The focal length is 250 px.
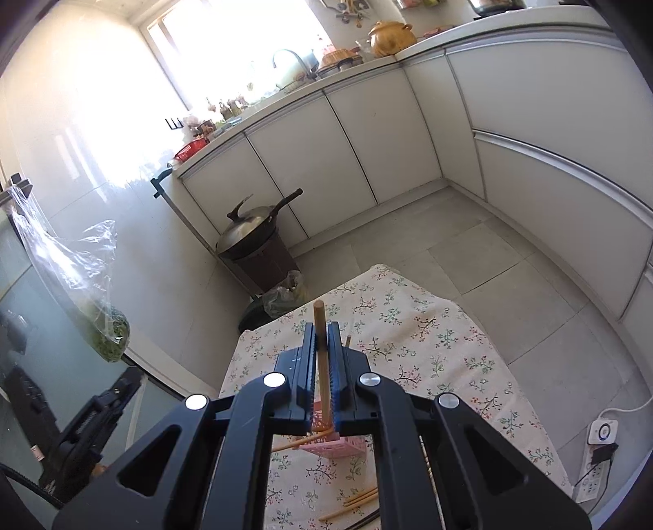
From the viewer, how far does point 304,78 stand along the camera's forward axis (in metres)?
1.149

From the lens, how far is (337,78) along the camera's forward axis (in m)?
0.870

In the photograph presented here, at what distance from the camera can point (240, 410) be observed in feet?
0.214

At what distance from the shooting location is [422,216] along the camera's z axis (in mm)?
1163

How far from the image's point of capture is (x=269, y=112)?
93.7cm

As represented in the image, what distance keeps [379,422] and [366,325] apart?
1.486 ft

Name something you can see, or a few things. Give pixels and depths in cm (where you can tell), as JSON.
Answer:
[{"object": "power strip", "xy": [600, 444]}, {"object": "pink basket", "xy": [330, 444], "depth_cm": 26.3}, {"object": "wooden chopstick", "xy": [320, 329], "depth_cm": 12.6}]

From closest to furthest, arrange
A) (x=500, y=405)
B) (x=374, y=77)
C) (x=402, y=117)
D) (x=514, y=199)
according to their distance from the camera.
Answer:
(x=500, y=405) < (x=514, y=199) < (x=374, y=77) < (x=402, y=117)

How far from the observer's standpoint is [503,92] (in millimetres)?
420

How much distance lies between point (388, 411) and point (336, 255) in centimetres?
120.2

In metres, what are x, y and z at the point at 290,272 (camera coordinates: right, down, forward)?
(-0.137, 0.012, 1.088)

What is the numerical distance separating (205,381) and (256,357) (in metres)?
0.317

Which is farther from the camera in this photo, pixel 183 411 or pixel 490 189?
pixel 490 189

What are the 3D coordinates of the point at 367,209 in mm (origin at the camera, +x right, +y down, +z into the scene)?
(235, -315, 1272)

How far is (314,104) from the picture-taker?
93.9 centimetres

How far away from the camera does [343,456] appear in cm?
31.8

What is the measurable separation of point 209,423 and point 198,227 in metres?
1.201

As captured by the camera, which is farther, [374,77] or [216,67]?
[216,67]
